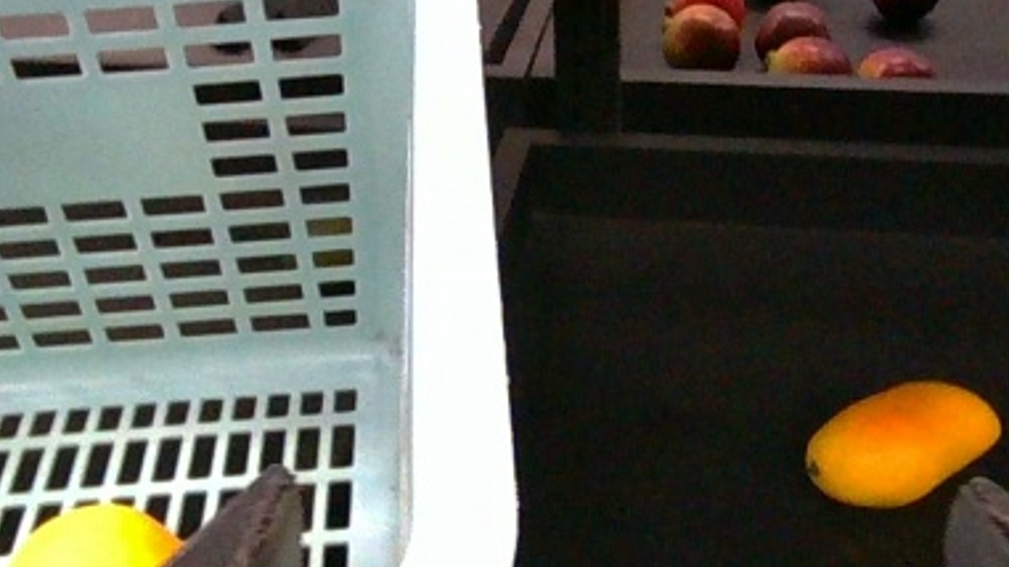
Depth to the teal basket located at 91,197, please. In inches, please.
I'd estimate 15.1 in.
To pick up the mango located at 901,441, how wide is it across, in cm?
Roughly 6.2 cm.
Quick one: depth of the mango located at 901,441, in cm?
Estimated at 57.6 cm.
